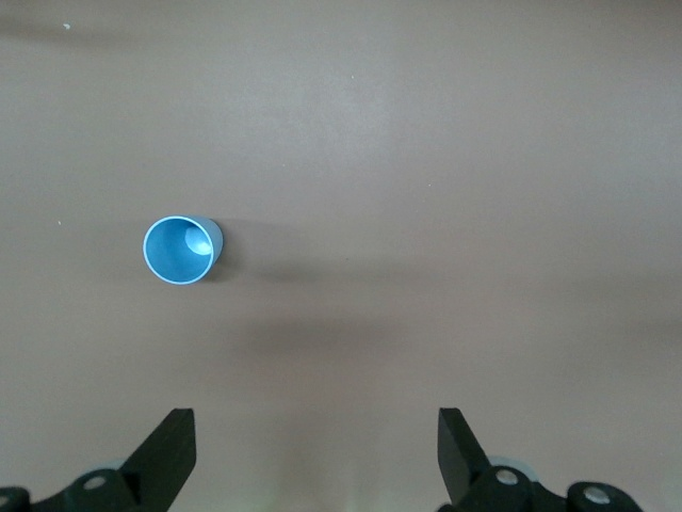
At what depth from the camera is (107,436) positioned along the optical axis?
621 mm

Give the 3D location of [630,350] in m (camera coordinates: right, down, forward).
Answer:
(0.448, 0.141, 0.641)

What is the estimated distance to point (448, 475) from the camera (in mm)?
135

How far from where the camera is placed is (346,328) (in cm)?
60.4

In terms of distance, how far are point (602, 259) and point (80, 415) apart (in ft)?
2.652

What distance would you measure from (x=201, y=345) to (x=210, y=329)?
28 millimetres

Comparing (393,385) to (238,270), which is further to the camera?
(393,385)

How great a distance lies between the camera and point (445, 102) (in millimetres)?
539

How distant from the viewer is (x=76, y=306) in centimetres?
57.3

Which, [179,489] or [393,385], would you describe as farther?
[393,385]

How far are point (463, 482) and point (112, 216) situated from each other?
0.563m

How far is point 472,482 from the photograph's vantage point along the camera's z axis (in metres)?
0.112

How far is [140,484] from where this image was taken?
0.116 meters

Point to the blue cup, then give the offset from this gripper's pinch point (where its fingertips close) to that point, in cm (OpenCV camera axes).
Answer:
(179, 250), offset (-20.5, -7.6, 37.4)

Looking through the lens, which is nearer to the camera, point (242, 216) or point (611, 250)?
point (242, 216)

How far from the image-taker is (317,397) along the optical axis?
0.626 m

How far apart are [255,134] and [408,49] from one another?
223mm

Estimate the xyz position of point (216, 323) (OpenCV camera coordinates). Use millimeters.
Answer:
(-183, 90, 591)
